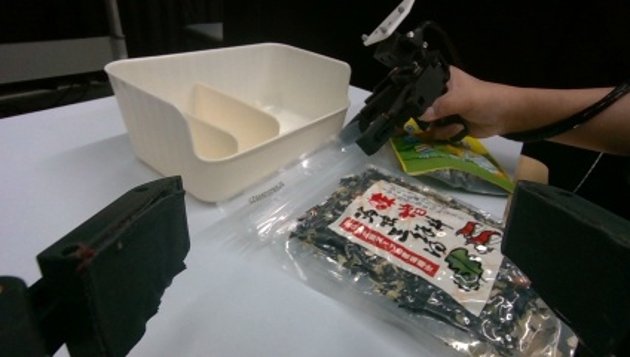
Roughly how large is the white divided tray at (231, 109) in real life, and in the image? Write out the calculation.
Physical span ~ 22.8 cm
Opposite edges: (130, 135), (347, 109)
Span in the image = sqrt((347 - 130)**2 + (135 - 109)**2) = 219 px
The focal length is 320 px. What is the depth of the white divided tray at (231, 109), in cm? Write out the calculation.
Distance = focal length * physical span / span in the image = 320 * 22.8 / 219 = 33.3 cm
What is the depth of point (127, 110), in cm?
28.3
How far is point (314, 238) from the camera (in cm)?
25.0
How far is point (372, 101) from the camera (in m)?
0.39
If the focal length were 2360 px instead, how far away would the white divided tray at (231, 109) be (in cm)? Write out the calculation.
Distance = focal length * physical span / span in the image = 2360 * 22.8 / 219 = 245.7 cm
